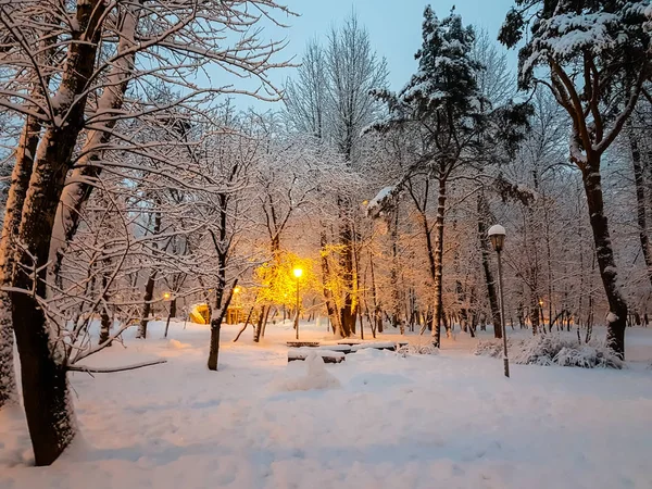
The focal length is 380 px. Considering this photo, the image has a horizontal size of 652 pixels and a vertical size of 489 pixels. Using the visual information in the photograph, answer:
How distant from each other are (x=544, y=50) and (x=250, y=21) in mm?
8147

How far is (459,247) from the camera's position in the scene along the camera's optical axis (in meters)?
21.1

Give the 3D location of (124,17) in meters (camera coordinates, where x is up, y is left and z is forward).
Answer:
(2.26, 2.01, 3.79)

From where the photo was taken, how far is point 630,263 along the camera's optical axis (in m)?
16.2

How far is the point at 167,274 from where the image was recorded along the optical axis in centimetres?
535

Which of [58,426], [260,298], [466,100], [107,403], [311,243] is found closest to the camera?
[58,426]

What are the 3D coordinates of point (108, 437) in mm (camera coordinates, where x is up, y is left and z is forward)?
(-2082, 2352, 4094)

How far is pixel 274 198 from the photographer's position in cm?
1590

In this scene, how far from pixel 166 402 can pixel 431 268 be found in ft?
40.4

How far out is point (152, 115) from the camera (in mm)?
4152

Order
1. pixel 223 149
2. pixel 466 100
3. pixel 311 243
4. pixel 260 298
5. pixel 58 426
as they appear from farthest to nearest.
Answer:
pixel 311 243 → pixel 260 298 → pixel 466 100 → pixel 223 149 → pixel 58 426

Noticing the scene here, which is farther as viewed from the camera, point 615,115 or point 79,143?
point 615,115

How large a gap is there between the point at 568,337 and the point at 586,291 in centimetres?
897

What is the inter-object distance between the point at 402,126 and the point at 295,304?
8.78 metres

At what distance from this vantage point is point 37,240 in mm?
3010

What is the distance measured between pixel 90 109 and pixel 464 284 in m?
20.7

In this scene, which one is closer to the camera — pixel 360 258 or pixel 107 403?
pixel 107 403

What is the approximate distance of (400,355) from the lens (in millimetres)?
9508

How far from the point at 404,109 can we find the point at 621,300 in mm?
8416

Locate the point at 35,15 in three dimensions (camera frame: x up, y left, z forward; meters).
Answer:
(2.43, 3.09, 4.04)

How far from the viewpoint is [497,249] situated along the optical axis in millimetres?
7988

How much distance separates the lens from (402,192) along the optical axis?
13.5m

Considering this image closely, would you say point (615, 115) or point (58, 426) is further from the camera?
point (615, 115)
